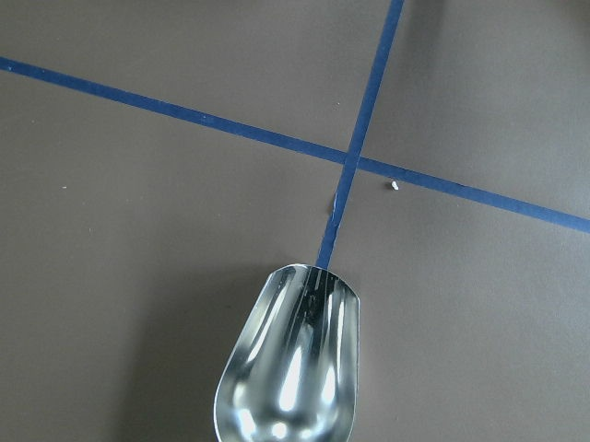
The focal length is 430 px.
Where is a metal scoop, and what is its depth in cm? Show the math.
Pixel: (288, 384)
Endpoints: (232, 352), (357, 355)
Span in pixels = sqrt((357 - 232)**2 + (355 - 352)**2) = 125 px
Real span ~ 9.2 cm
Depth = focal length * real span / span in pixels = 430 * 9.2 / 125 = 31.6 cm
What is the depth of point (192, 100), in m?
0.342
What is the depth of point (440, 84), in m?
0.341
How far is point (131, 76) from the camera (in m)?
0.344
